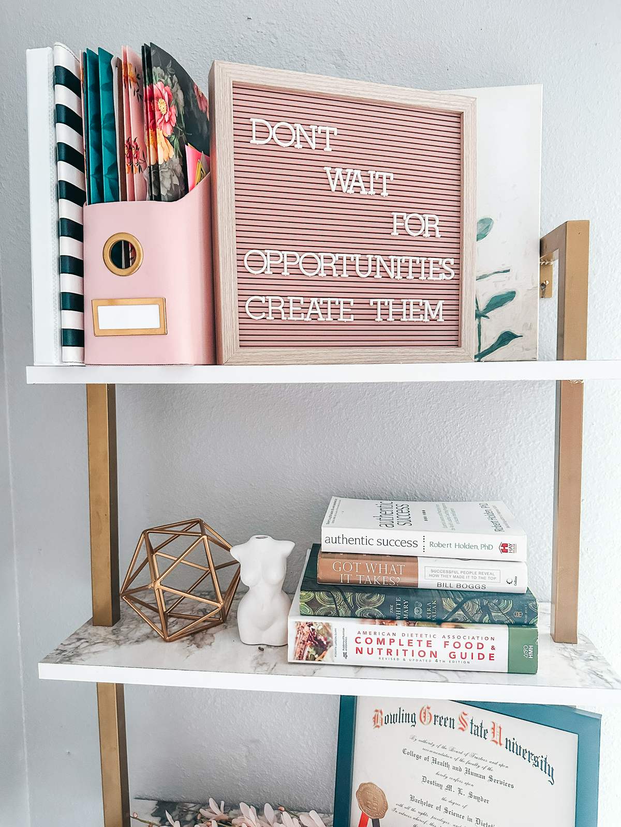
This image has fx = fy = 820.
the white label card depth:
74.3 cm
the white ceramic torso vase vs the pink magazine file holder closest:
The pink magazine file holder
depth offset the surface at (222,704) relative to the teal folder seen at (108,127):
32.3 cm
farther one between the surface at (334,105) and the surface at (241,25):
The surface at (241,25)
